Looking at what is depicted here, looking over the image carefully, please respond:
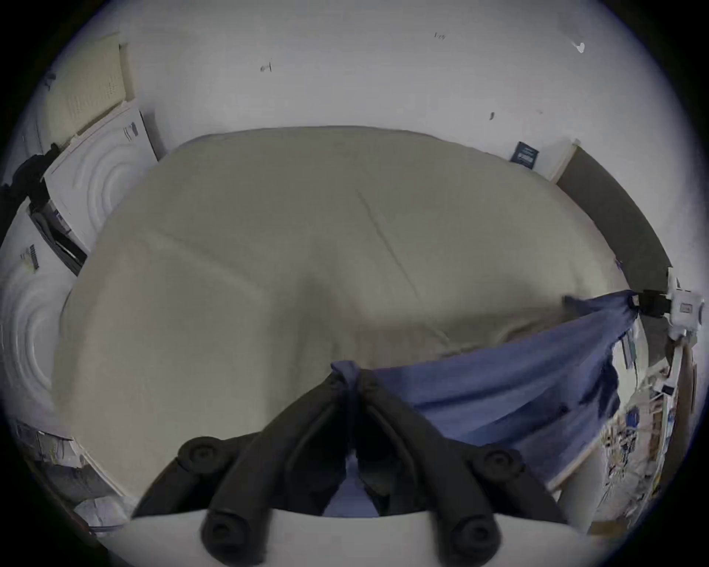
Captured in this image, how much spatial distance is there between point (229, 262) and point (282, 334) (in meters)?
0.145

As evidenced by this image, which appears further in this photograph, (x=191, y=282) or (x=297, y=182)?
(x=297, y=182)

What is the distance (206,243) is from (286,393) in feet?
0.905

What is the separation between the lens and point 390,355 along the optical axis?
0.772 ft

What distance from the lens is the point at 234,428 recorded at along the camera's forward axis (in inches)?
6.77

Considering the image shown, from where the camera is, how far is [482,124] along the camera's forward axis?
2.152ft

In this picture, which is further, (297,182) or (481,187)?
(481,187)

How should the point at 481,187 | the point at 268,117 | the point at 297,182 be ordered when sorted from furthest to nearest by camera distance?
the point at 268,117, the point at 481,187, the point at 297,182

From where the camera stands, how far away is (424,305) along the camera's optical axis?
0.273 metres

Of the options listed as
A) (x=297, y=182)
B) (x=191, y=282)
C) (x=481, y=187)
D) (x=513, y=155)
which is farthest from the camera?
(x=513, y=155)

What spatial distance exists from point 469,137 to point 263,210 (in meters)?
0.970

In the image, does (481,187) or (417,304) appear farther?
(481,187)

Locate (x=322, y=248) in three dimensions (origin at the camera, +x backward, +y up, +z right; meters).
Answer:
(-0.306, 0.053, -0.049)

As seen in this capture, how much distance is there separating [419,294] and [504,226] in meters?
0.328

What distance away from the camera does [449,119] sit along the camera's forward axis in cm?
66.4

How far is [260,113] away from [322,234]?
0.787m

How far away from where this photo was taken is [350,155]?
0.494 m

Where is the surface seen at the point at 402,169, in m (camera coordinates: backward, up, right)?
(-0.473, 0.291, 0.121)

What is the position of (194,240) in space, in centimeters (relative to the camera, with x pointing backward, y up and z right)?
(-29.6, 7.8, -28.5)

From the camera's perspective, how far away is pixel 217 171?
425mm

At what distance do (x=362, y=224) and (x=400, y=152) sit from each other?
37.7 cm

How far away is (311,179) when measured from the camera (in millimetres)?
410

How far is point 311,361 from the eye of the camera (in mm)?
223
